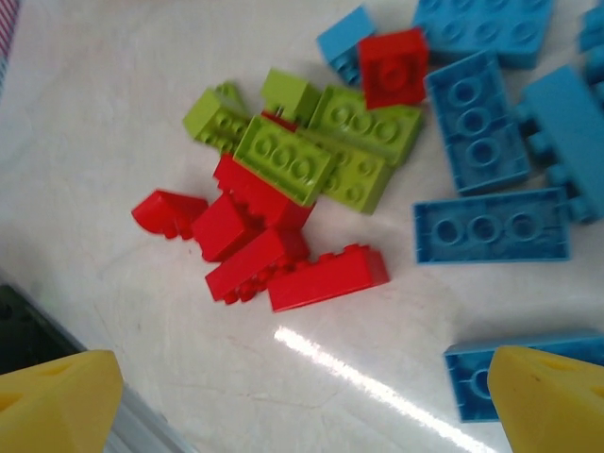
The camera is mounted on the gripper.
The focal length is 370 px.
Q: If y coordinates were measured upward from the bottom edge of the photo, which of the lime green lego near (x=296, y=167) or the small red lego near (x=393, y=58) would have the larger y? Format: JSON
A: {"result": "the small red lego"}
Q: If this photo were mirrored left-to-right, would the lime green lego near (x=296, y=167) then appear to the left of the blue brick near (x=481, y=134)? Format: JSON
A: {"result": "no"}
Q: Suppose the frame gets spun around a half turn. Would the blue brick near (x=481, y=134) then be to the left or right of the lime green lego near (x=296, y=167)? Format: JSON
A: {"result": "left"}
